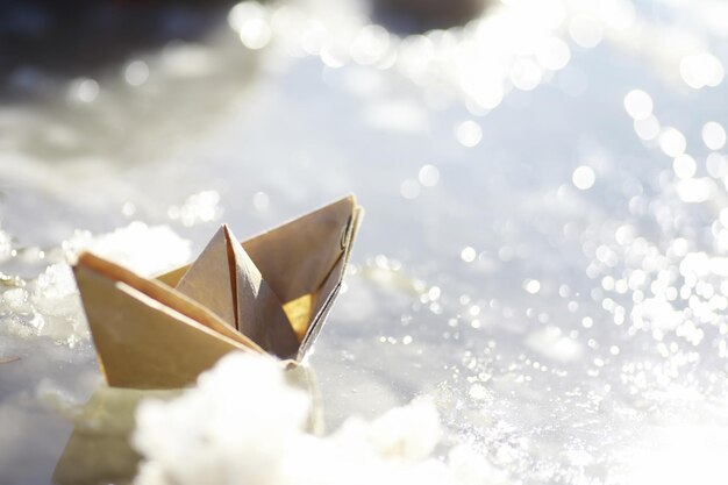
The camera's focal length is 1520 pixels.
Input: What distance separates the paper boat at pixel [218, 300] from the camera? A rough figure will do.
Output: Around 0.85 m.
